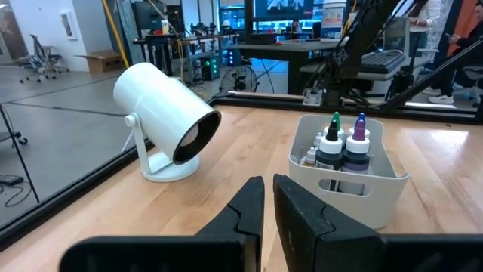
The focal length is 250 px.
Operator: I'm curious how long the large white cylinder seen at 176,115 is. [centimeters] Leave out the unit.
Robot: 17
Operator: Give me the width of the large white cylinder seen at 176,115, please. [centimeters] Leave out the unit.
Robot: 10
